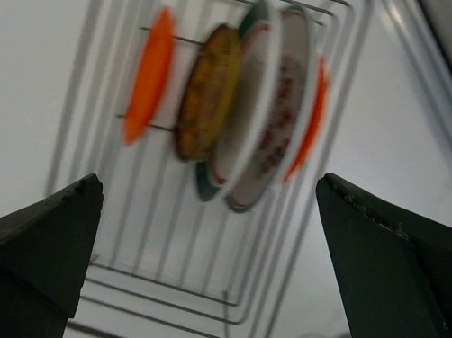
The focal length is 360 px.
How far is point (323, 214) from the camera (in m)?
0.14
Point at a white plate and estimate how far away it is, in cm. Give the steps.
Location: (219, 173)
Opposite edges: (215, 195), (273, 8)
Apparent span = √((273 - 215)² + (195 - 8)²) = 196 px
Physical span ≈ 16.5 cm
Distance from the camera = focal length × physical span / apparent span = 360 × 16.5 / 196 = 30.3 cm
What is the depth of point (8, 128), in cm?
45.4
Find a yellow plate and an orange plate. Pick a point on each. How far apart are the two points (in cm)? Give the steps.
Yellow plate: pixel (209, 93), depth ≈ 36.6 cm
Orange plate: pixel (150, 82), depth ≈ 36.5 cm
Offset in the image plane ≈ 6.1 cm
Depth offset = 36.6 - 36.5 = 0.1 cm
Straight-line distance = √(offset in the image plane² + depth offset²) = √(6.1² + 0.1²) = 6.1 cm
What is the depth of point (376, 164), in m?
0.44
